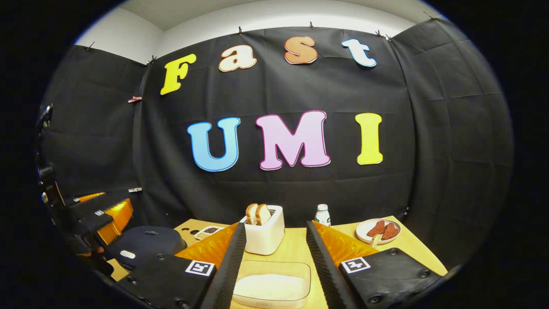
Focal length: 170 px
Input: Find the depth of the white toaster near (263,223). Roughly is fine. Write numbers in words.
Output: fifty-two centimetres
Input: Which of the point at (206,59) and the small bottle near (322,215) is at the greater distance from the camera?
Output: the point at (206,59)
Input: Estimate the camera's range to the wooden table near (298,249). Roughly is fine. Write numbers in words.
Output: fifty-four centimetres
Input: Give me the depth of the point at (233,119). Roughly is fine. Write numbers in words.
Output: eighty-two centimetres
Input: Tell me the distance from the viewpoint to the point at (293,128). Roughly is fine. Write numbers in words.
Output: seventy-nine centimetres
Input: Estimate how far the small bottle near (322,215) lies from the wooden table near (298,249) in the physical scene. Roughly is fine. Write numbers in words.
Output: nineteen centimetres
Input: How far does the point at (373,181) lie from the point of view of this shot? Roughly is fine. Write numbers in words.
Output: seventy-five centimetres
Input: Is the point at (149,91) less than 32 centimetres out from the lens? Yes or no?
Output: no
